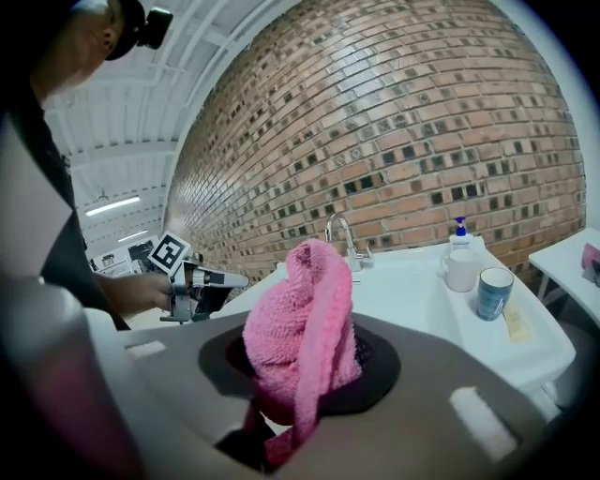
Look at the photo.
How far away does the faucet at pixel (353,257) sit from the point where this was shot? 53.7 centimetres.
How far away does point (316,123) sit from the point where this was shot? 51.4 centimetres.
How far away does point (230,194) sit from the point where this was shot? 98.7 centimetres.
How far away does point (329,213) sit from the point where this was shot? 62.3 centimetres.
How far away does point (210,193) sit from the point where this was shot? 116.4 centimetres.
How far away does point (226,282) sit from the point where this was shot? 24.0 centimetres.
